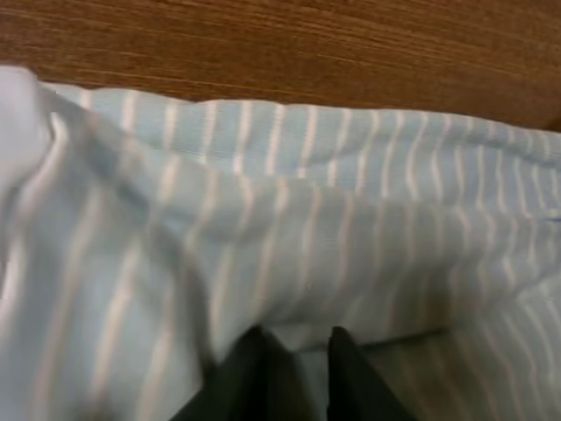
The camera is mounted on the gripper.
Is the arm lined up on the cloth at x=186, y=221, give or take 50 millimetres?
Options: No | Yes
=> Yes
The cloth: how far in front of the fingers, along the direction the hand points?
=> 18 millimetres
